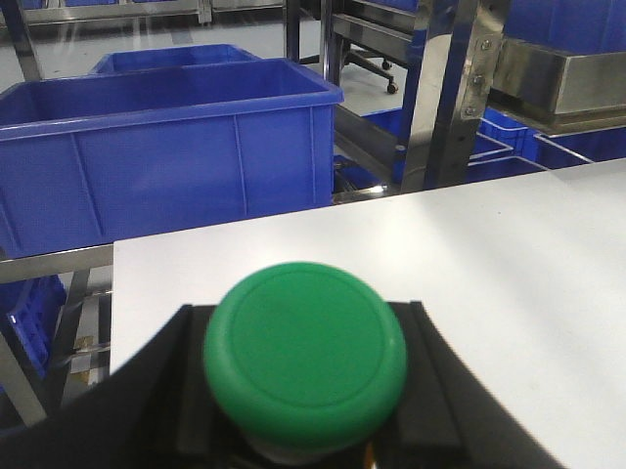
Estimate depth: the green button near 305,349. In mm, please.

86 millimetres.

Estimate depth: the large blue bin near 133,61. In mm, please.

1232 millimetres.

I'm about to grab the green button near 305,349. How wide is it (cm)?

3.5 centimetres.

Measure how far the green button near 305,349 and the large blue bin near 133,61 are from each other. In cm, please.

128.7 centimetres.

